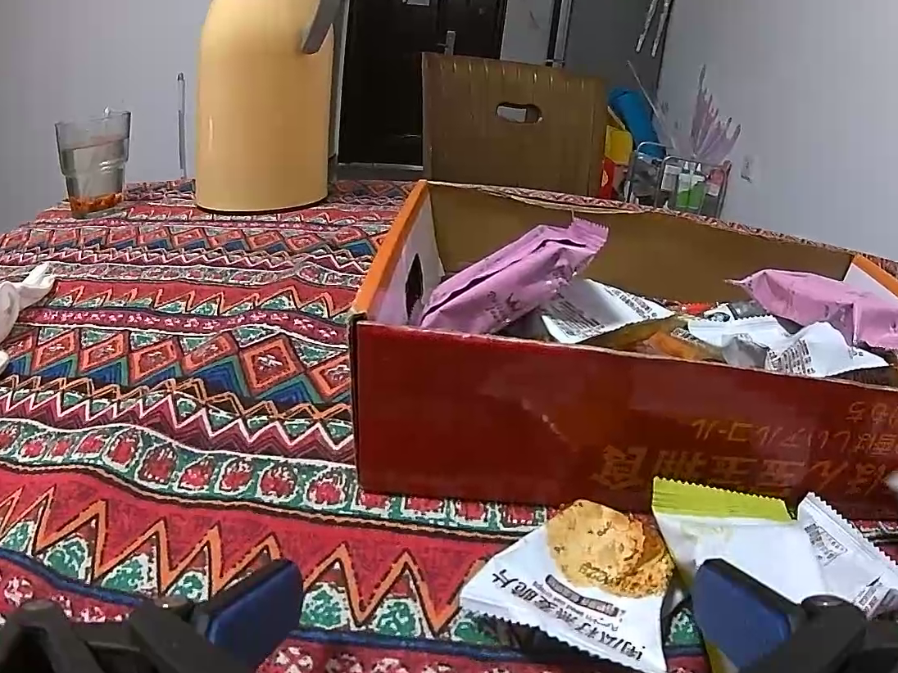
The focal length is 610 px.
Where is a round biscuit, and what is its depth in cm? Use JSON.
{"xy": [591, 580], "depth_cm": 17.9}
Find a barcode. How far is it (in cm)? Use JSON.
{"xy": [832, 549], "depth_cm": 19.8}
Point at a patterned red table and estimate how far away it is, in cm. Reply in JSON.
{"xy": [165, 392], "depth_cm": 25.6}
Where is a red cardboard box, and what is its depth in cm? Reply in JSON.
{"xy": [510, 425], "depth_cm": 20.6}
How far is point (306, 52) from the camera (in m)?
0.466
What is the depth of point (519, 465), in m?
0.216
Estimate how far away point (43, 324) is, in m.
0.304
